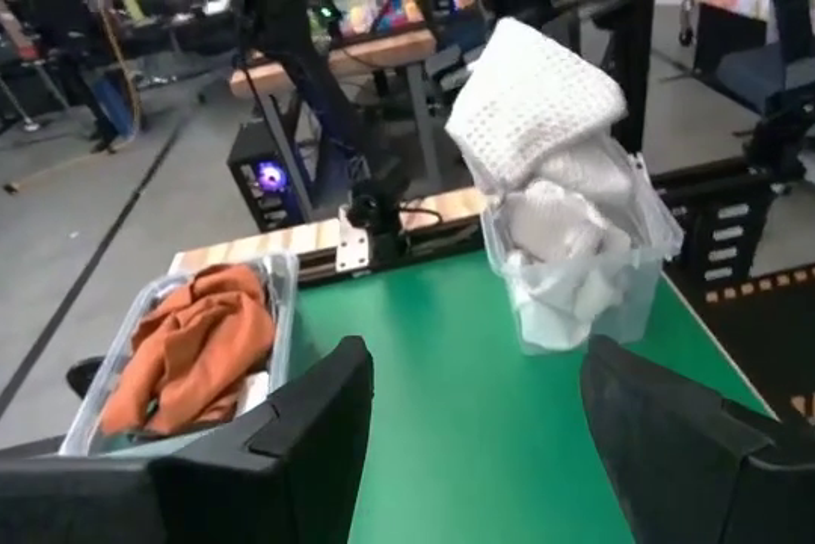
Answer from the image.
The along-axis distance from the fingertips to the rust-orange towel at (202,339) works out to 32.9 cm.
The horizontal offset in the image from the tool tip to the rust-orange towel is 23.4 cm to the left.
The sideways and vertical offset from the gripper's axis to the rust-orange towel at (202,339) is 23.4 cm to the left and 16.4 cm down.
